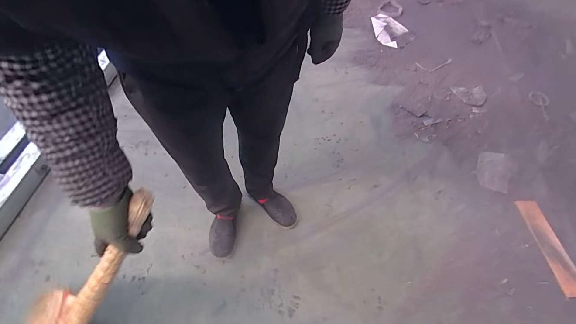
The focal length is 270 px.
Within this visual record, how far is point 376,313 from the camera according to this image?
930 mm

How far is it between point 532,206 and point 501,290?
1.252 feet

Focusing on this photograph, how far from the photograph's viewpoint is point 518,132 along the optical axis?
1301mm

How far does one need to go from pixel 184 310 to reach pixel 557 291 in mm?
1292

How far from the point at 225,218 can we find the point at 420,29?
5.120 feet

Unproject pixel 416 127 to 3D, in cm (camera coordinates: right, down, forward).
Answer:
(61.7, -16.3, 130.7)

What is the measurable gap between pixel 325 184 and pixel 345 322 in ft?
1.682

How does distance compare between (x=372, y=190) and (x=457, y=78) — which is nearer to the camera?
(x=372, y=190)

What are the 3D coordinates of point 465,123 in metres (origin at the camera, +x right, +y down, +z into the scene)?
(0.857, -0.185, 1.311)

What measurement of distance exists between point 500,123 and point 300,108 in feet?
3.221

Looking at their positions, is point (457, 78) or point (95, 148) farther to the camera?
point (457, 78)

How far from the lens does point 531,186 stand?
116.8 centimetres

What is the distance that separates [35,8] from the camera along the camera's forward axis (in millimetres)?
205

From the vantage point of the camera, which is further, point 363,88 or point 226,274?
point 363,88

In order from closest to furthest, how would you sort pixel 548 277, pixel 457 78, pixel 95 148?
pixel 95 148 < pixel 548 277 < pixel 457 78

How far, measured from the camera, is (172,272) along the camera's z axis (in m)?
0.993

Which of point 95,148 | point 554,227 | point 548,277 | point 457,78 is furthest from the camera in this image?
point 457,78

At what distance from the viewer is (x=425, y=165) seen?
4.006 feet

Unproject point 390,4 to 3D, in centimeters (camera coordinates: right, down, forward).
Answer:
(65.5, -100.5, 175.2)

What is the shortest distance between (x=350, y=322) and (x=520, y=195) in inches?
34.38

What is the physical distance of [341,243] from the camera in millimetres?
1041

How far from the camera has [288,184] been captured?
118.3cm

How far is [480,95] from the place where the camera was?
4.516 ft
